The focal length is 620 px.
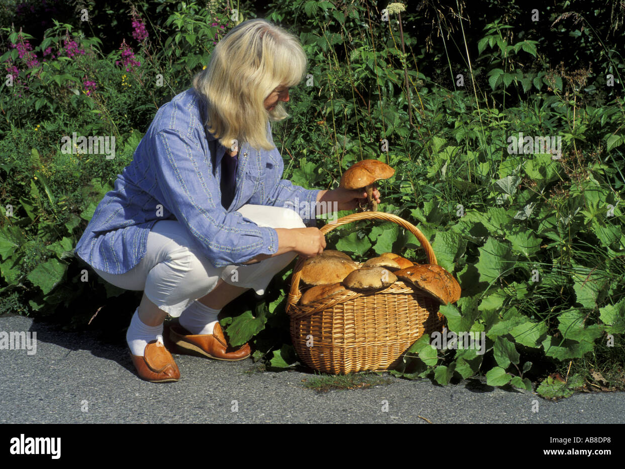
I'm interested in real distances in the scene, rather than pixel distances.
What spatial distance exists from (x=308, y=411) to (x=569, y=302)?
4.81 feet

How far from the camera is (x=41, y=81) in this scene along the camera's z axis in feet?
16.6

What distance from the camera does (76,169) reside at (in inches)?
166

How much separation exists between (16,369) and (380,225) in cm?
210

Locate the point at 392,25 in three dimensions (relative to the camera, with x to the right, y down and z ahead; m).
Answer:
(0.71, -1.86, 5.48)

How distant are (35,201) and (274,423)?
103 inches

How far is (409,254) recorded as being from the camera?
3473mm

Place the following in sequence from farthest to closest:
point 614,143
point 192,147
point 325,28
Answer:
point 325,28, point 614,143, point 192,147

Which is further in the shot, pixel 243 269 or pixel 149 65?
pixel 149 65

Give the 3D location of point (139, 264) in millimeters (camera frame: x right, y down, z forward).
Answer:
(-828, 143, 2941)

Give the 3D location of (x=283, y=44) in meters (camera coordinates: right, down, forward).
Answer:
(-0.13, -0.85, 2.76)

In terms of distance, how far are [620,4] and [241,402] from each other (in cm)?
406

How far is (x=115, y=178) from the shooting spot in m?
4.22

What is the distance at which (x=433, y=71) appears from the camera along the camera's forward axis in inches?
220

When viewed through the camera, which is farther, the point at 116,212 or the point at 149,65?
the point at 149,65

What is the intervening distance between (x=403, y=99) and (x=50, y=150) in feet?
9.11

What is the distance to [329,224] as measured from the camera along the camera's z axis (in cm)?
304

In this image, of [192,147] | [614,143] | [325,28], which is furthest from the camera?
[325,28]

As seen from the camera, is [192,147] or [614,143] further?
[614,143]

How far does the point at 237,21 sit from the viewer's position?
16.4 ft

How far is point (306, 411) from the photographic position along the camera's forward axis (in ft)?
8.92

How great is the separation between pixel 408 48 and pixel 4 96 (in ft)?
11.5

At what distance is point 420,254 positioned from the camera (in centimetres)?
351
